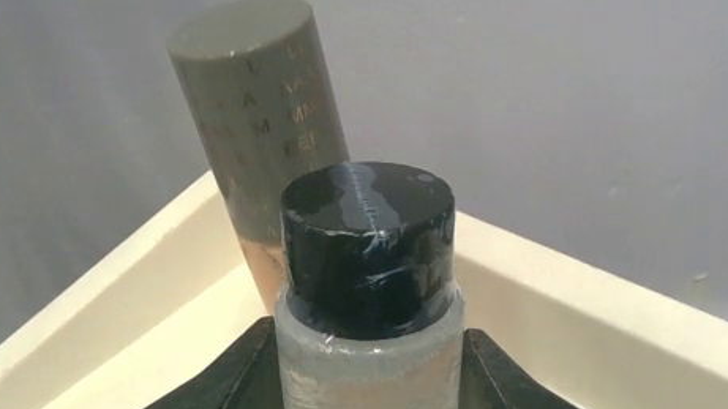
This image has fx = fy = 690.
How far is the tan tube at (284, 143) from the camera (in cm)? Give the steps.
Real size ~ 2.9 cm
Opposite edges: (212, 171), (340, 123)
Size in pixels = sqrt((340 - 212)**2 + (171 - 123)**2) = 137 px
Distance from the camera = focal length * real size / size in pixels = 690 * 2.9 / 137 = 14.6 cm
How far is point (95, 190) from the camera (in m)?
0.497
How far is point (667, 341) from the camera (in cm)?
16.0
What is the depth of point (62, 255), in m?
0.542
